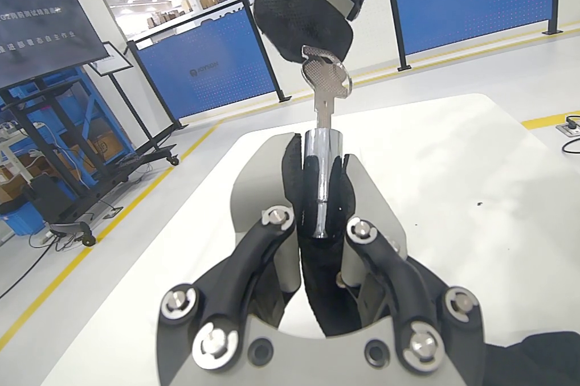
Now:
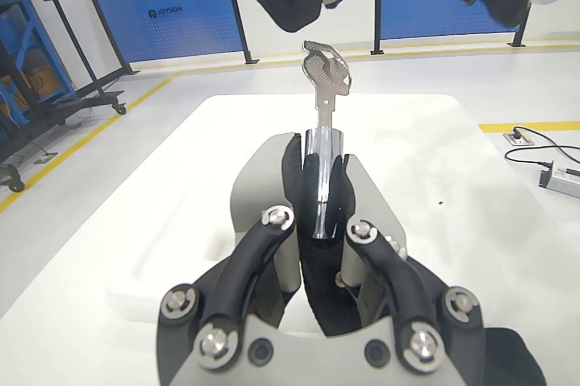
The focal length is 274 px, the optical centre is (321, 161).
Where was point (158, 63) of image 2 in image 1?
[203, 115]
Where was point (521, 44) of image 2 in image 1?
[557, 31]
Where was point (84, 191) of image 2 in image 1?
[147, 238]
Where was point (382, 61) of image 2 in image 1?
[410, 75]
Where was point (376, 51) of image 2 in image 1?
[403, 67]
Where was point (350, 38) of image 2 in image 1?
[375, 60]
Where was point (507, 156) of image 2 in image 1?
[564, 149]
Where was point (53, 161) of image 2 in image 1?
[119, 215]
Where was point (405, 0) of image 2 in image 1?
[424, 13]
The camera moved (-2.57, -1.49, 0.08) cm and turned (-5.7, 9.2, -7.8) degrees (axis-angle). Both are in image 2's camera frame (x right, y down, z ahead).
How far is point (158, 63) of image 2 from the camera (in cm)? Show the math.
In image 1: (203, 115)
Lens distortion: small
With the camera's turn undone = (203, 115) rotated by (5.7, -9.2, 7.8) degrees = (153, 60)
Shift in x = 153 - 158 = -5 px, too small to triangulate
Depth by eye ≈ 320.5 cm
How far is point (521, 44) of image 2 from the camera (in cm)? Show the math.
In image 1: (557, 31)
Lens distortion: too large to triangulate
Depth by eye ≈ 274.9 cm
